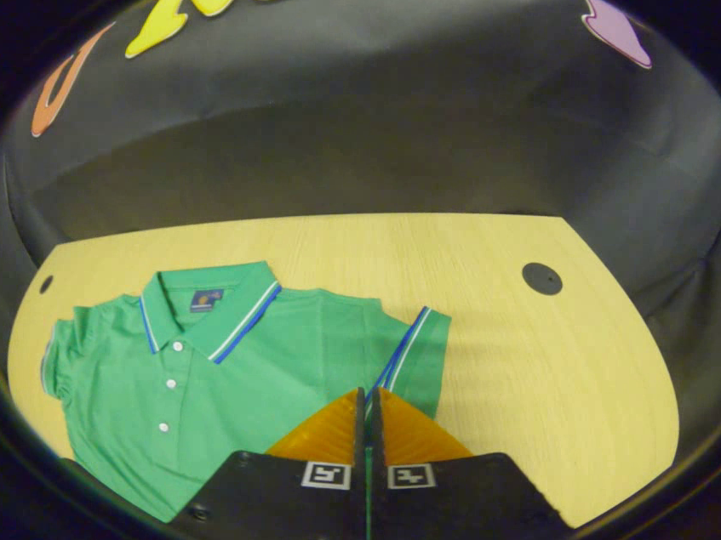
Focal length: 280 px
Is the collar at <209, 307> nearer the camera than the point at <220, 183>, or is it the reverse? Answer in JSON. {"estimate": "collar at <209, 307>"}
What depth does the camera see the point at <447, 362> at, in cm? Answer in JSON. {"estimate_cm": 20.5}
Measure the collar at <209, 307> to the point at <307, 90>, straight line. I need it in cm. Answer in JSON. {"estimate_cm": 26.2}
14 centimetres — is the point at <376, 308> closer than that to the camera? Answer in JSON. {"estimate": false}
